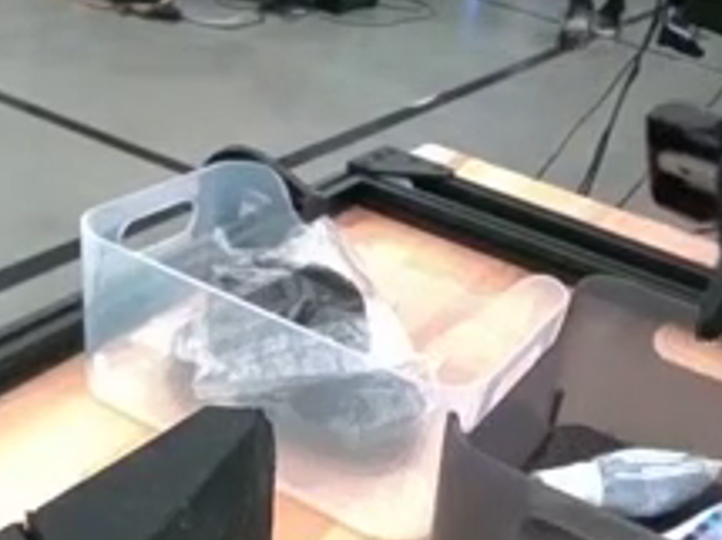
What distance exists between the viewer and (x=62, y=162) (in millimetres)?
2865

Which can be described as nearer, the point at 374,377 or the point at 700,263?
the point at 374,377

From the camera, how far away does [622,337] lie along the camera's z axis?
544 mm

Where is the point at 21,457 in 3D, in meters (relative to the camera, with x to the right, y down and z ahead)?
(-0.140, 0.078, 0.463)

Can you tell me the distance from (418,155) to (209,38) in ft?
10.678

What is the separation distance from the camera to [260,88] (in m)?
3.542

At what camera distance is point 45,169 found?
280.2 cm

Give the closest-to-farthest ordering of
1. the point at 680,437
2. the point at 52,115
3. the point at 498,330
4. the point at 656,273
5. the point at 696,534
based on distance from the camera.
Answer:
1. the point at 696,534
2. the point at 680,437
3. the point at 498,330
4. the point at 656,273
5. the point at 52,115

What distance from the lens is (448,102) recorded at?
3.655m

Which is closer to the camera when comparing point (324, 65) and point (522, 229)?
point (522, 229)

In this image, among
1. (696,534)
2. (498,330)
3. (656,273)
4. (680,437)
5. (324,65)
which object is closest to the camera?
(696,534)

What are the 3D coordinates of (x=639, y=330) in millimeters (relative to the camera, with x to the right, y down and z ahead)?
(141, 30, 540)

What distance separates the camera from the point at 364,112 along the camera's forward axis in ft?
11.438

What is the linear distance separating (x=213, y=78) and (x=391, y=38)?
1.053 m

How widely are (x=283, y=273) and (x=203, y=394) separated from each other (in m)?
0.072

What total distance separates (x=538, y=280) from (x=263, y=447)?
62.0 centimetres

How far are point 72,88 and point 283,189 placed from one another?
9.342ft

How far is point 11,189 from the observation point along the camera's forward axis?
8.765 ft

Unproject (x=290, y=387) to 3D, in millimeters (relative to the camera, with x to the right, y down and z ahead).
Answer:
(-29, 50, 469)

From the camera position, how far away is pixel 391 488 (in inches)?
18.09

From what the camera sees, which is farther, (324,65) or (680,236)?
(324,65)

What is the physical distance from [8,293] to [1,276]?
80 mm

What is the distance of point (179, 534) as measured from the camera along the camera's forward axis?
0.258 feet
